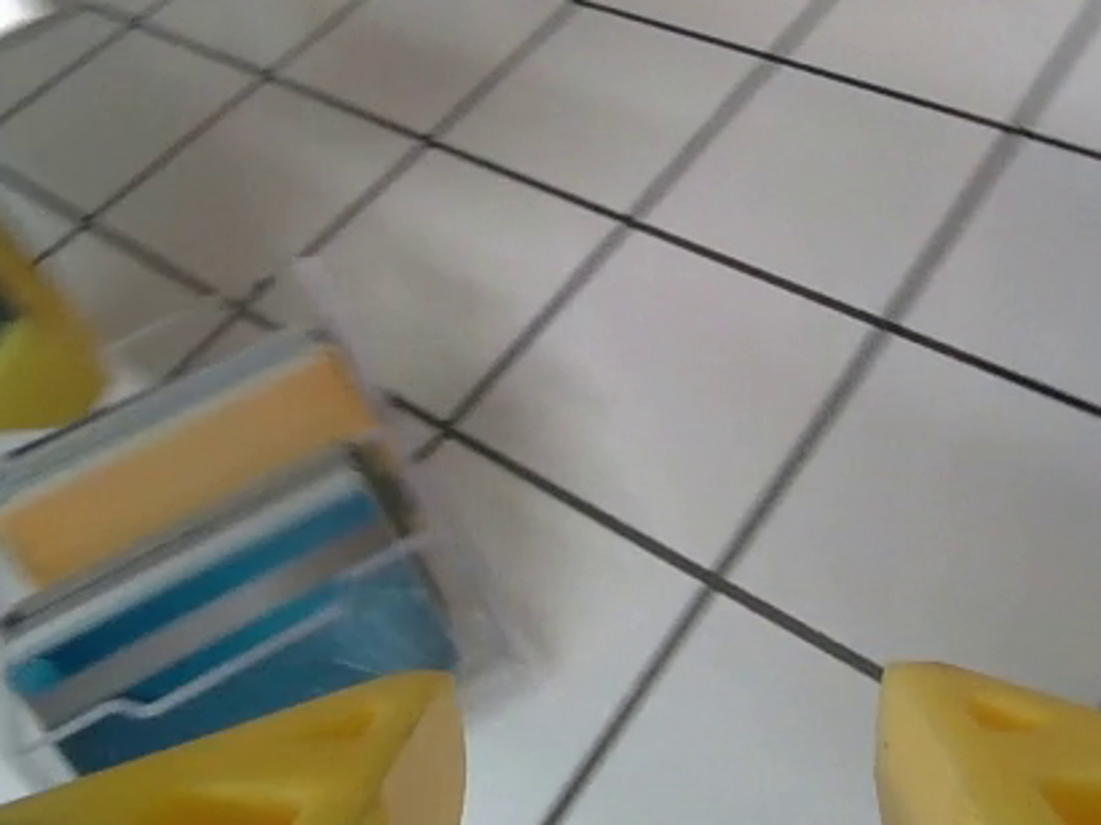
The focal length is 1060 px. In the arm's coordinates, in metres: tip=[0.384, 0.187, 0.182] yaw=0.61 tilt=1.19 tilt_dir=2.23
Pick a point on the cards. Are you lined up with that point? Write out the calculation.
Cards: at (191, 526)
Where the gripper would land, going straight down: below the picture
Offset right in the picture ≈ -0.127 m
Offset up in the picture ≈ 0.096 m
Picture right, in the arm's axes = (cos(yaw), sin(yaw)) = (cos(0.61), sin(0.61)) = (0.820, 0.573)
Picture up, in the arm's axes = (-sin(yaw), cos(yaw)) = (-0.573, 0.820)
Move = offset right · picture right + offset up · picture up = -0.127 · (0.820, 0.573) + 0.096 · (-0.573, 0.820) = (-0.159, 0.006) m
Goal = tip + move = (0.384, 0.187) + (-0.159, 0.006) = (0.225, 0.193) m
Length of the move = √((-0.159)² + 0.006²) = 0.159 m
Lined up (within 0.02 m)? 0.159 ≥ 0.02, so no
